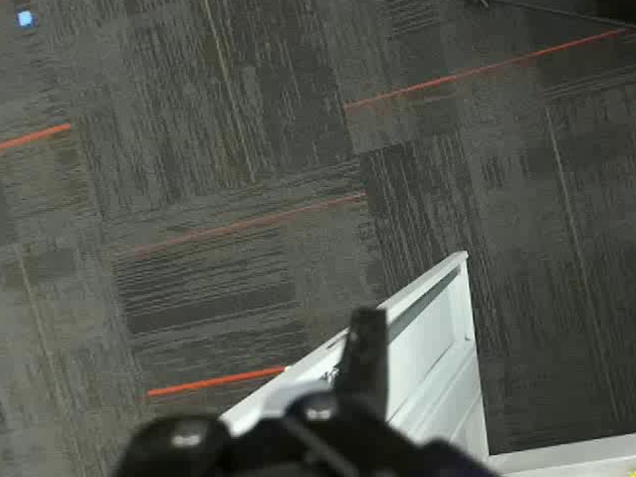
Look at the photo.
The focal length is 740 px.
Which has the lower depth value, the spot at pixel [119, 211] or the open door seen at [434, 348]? The open door seen at [434, 348]
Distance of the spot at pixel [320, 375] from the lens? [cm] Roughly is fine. 70cm
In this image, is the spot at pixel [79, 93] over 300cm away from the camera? No
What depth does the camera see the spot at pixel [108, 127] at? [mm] 1781mm
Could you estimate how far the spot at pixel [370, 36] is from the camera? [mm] 1508mm
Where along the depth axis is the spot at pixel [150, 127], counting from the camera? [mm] 1740mm
